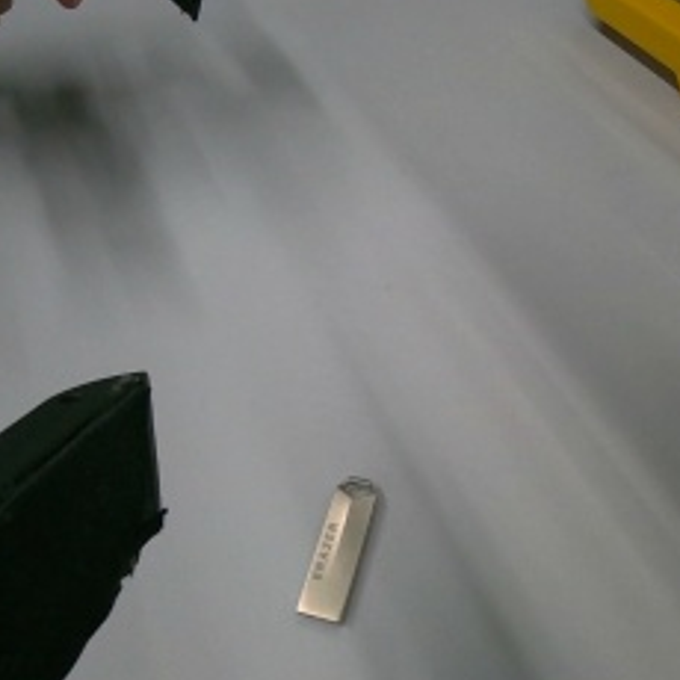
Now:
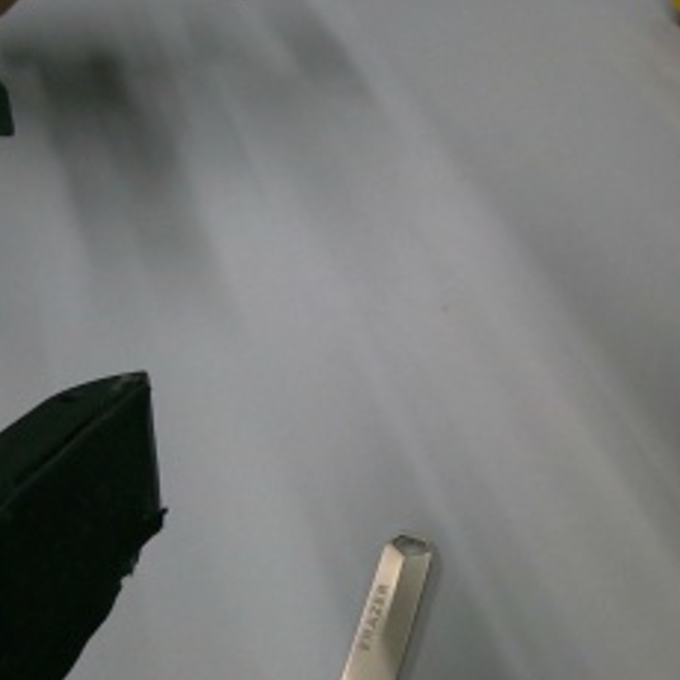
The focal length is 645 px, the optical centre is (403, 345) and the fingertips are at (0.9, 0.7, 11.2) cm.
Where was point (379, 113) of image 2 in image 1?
[329, 123]
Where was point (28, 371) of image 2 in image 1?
[15, 376]
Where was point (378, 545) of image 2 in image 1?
[330, 495]
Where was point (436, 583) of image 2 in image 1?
[381, 522]
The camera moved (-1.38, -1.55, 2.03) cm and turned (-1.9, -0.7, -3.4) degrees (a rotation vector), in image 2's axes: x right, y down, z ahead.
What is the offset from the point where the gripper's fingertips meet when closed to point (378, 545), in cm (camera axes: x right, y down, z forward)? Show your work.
Same point in image 1: (330, 495)
Lens distortion: small
With the camera's turn undone = (330, 495) rotated by (1.9, 0.7, 3.4) degrees = (330, 468)
Parallax in y = 468 - 545 = -77 px
Pixels from centre = 468 - 345 = 123 px
Depth = (focal length * move down - pixels from centre * move ahead) / parallax = (645 * (-1.55) - 123 * 2.03) / (-77) = (-999.75 - 249.69) / (-77) = -1249.44 / (-77) = 16.2 cm
Right of the camera = (x - centre x) * depth / focal length = (378 - 403) * 16.2 / 645 = -0.6 cm
Down from the camera = (y - centre y) * depth / focal length = (545 - 345) * 16.2 / 645 = 5.0 cm
From the fingertips = (right, down, depth) - fingertips = (-0.6, 5.0, 16.2) - (0.9, 0.7, 11.2) = (-1.5, 4.3, 5.0) cm
Between the fingers? no
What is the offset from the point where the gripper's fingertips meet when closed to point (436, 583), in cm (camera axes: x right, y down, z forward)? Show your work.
Same point in image 1: (381, 522)
Lens distortion: small
With the camera's turn undone = (381, 522) rotated by (1.9, 0.7, 3.4) degrees = (379, 498)
Parallax in y = 498 - 583 = -85 px
Pixels from centre = 498 - 345 = 153 px
Depth = (focal length * move down - pixels from centre * move ahead) / parallax = (645 * (-1.55) - 153 * 2.03) / (-85) = (-999.75 - 310.59) / (-85) = -1310.34 / (-85) = 15.4 cm
Right of the camera = (x - centre x) * depth / focal length = (436 - 403) * 15.4 / 645 = 0.8 cm
Down from the camera = (y - centre y) * depth / focal length = (583 - 345) * 15.4 / 645 = 5.7 cm
From the fingertips = (right, down, depth) - fingertips = (0.8, 5.7, 15.4) - (0.9, 0.7, 11.2) = (-0.1, 5.0, 4.2) cm
Between the fingers? no
